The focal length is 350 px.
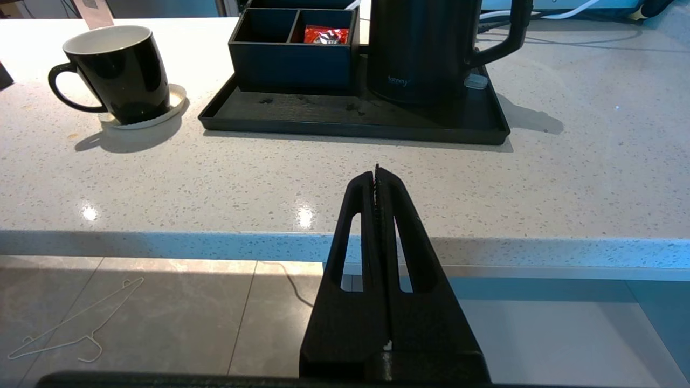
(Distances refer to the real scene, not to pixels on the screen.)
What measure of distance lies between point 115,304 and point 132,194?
1.12m

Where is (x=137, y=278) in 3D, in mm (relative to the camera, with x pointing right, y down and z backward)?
(-777, 312, -1290)

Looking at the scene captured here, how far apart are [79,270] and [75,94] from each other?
1123 millimetres

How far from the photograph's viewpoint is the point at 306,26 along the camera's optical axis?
50.1cm

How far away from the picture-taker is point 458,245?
284 mm

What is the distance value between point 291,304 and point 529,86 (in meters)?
1.00

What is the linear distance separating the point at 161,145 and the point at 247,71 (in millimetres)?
157

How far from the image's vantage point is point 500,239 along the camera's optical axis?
277 mm

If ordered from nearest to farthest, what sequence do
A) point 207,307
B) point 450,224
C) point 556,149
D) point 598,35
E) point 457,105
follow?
1. point 450,224
2. point 556,149
3. point 457,105
4. point 598,35
5. point 207,307

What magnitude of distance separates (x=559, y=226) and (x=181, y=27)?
74.0cm

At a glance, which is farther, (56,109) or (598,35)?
(598,35)

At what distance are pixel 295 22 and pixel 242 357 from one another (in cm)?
97.3

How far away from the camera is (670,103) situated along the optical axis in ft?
1.37

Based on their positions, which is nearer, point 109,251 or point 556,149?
point 109,251

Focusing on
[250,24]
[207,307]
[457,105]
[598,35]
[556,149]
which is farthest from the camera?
[207,307]

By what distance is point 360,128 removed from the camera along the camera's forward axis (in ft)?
1.26

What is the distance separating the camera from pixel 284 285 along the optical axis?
1246mm

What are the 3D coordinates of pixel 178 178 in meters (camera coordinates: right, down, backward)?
(-0.171, -0.017, -0.352)

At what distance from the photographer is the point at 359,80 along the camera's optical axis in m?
0.49

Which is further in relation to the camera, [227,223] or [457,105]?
[457,105]

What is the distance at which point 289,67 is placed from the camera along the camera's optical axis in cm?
46.2

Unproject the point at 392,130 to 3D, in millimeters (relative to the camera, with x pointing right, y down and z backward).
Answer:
(50, -70, -378)

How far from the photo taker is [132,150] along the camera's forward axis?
1.288 ft
